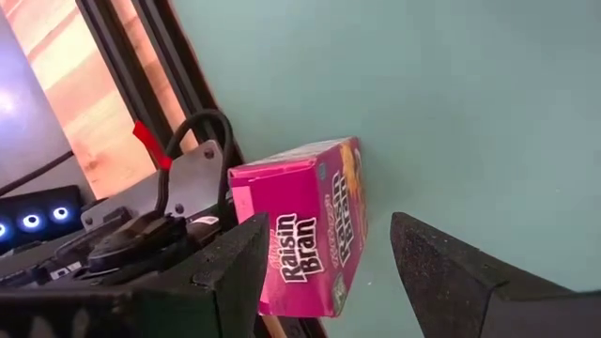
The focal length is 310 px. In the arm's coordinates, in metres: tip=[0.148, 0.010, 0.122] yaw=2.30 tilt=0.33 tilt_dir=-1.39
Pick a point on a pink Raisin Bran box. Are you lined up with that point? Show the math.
Pink Raisin Bran box: pixel (301, 184)
Going straight down, the gripper lands at: (355, 183)
Error right in the picture ~ -0.015 m
Error up in the picture ~ 0.012 m
Picture right, in the arm's axes = (cos(yaw), sin(yaw)) = (cos(2.30), sin(2.30)) = (-0.666, 0.746)
Picture up, in the arm's axes = (-sin(yaw), cos(yaw)) = (-0.746, -0.666)
Move = error right * picture right + error up * picture up = -0.015 * (-0.666, 0.746) + 0.012 * (-0.746, -0.666) = (0.001, -0.019) m
Target = tip + move = (0.148, 0.010) + (0.001, -0.019) = (0.149, -0.009) m
Length of the move = sqrt(0.001**2 + (-0.019)**2) = 0.019 m
Lined up (within 0.02 m)? 0.019 < 0.02, so yes
